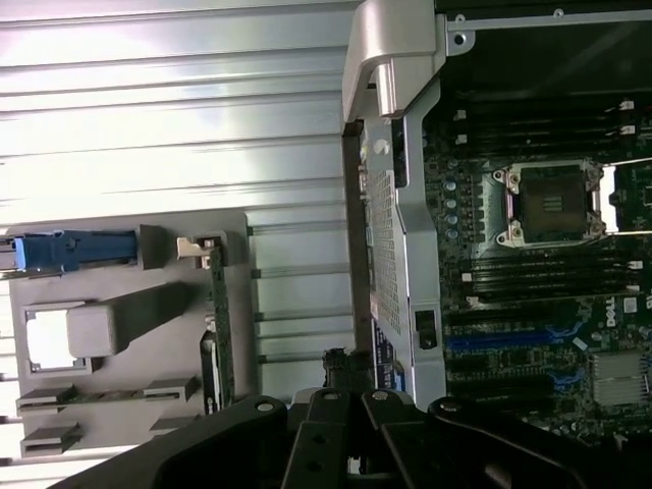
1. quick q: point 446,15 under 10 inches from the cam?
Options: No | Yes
Yes
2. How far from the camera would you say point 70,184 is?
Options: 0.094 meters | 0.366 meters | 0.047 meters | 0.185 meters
0.366 meters
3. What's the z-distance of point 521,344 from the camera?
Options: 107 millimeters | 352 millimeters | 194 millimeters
352 millimeters
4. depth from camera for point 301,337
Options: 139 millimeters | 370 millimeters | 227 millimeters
370 millimeters
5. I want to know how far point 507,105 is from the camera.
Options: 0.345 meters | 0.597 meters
0.345 meters
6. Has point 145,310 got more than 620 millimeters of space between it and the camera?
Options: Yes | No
No
